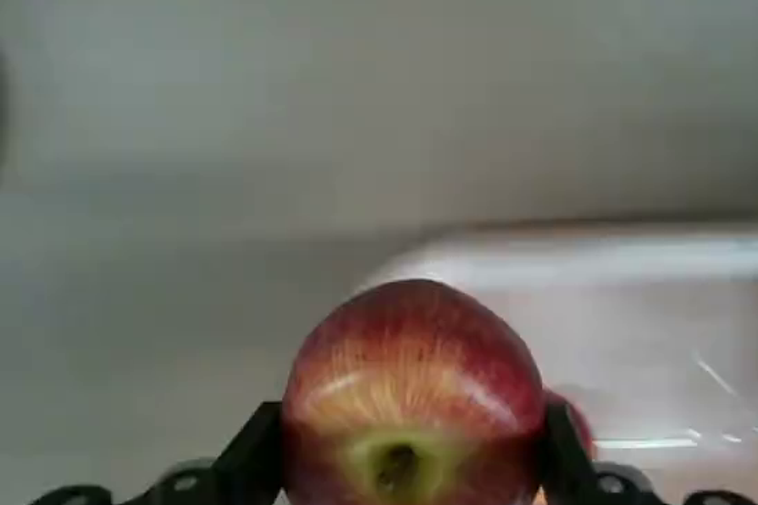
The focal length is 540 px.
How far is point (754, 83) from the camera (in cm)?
34.6
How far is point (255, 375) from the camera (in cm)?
40.8
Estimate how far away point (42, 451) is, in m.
0.430
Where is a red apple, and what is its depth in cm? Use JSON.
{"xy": [412, 403], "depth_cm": 12.2}
